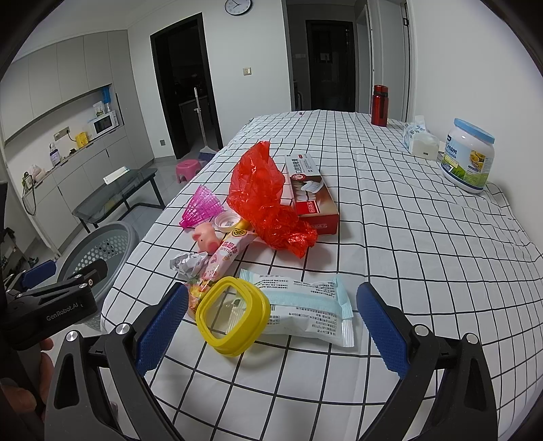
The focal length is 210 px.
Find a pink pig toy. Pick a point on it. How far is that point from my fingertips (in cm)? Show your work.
Where the fingertips would meet: at (274, 289), depth ≈ 12.9 cm
Pink pig toy: at (205, 237), depth ≈ 24.9 cm
Ahead = object depth - fingertip depth = 24.9 - 12.9 = 12.0 cm
Right of the fingertips ≈ -8.4 cm
Down from the fingertips ≈ -2.9 cm
Distance = √(ahead² + right² + down²) = √(12.0² + (-8.4)² + (-2.9)²) = 14.9 cm
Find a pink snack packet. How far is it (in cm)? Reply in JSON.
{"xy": [226, 254], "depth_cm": 23.0}
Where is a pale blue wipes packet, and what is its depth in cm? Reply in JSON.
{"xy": [305, 310], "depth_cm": 16.7}
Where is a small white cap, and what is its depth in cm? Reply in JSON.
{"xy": [226, 221], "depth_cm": 31.2}
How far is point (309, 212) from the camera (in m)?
0.26
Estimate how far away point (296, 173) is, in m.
0.34
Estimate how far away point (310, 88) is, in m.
2.80
